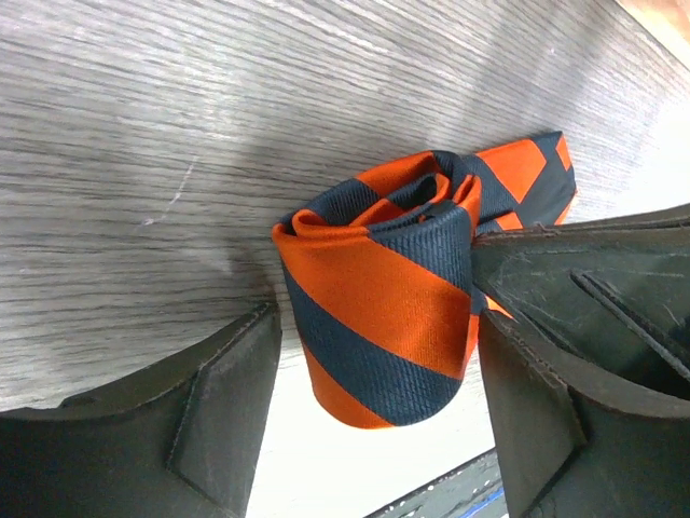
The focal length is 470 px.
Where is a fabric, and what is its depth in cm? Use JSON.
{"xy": [373, 243], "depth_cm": 11.6}
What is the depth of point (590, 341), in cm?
14.6
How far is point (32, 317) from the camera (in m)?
0.105
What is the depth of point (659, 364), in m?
0.138
